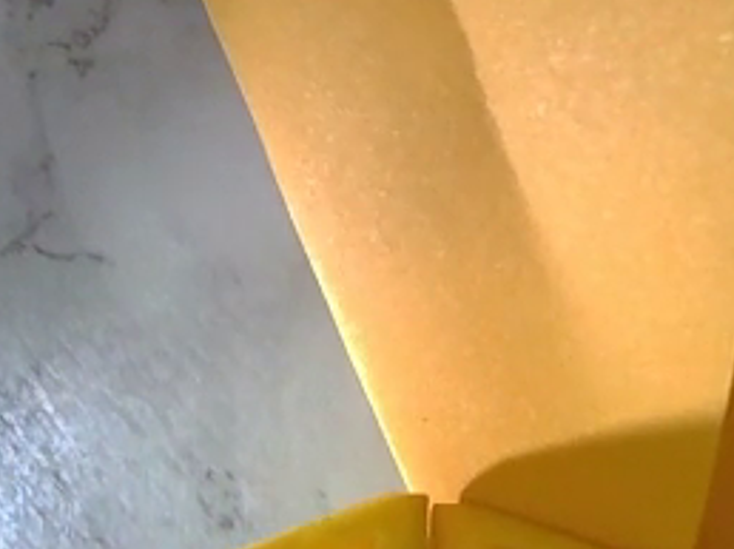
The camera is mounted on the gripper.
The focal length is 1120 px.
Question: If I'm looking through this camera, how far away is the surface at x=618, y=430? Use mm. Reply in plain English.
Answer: In this image, the depth of the surface at x=618, y=430 is roughly 82mm.

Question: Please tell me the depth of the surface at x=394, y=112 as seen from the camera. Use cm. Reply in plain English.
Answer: The distance from the camera to the surface at x=394, y=112 is 8.9cm.

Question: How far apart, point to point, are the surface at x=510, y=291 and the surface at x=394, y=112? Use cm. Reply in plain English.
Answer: A string stretched from the surface at x=510, y=291 to the surface at x=394, y=112 would measure 1.7cm.

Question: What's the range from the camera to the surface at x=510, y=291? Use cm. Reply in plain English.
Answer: In camera coordinates, the surface at x=510, y=291 has a depth of 8.5cm.

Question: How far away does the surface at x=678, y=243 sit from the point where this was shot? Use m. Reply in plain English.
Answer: The surface at x=678, y=243 sits 0.075m from the camera.

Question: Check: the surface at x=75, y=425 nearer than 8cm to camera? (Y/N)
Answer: N

